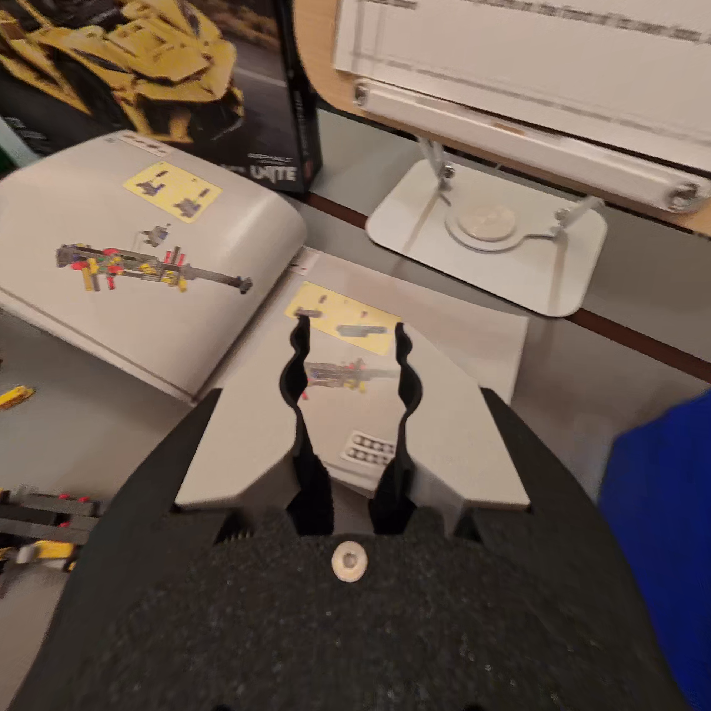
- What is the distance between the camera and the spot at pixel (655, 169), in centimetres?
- Estimated at 14.7 centimetres.
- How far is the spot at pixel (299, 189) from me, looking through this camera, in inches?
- Somewhere near 13.8 inches.
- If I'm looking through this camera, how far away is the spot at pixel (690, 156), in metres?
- The depth is 0.148 metres.
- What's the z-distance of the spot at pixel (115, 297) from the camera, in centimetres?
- Depth: 22.2 centimetres.
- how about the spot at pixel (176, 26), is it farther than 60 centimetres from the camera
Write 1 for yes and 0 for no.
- 0
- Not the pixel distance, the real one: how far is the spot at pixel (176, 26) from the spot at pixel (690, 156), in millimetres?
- That's roughly 372 millimetres.
